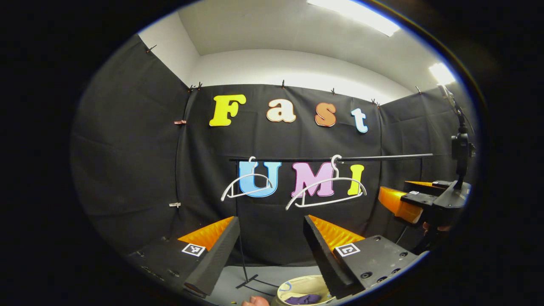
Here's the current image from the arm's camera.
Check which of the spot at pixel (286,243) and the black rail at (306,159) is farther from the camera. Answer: The spot at pixel (286,243)
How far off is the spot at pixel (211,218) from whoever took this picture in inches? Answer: 35.7 in
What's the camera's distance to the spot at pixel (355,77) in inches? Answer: 47.6 in
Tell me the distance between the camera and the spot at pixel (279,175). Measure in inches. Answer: 38.2 in
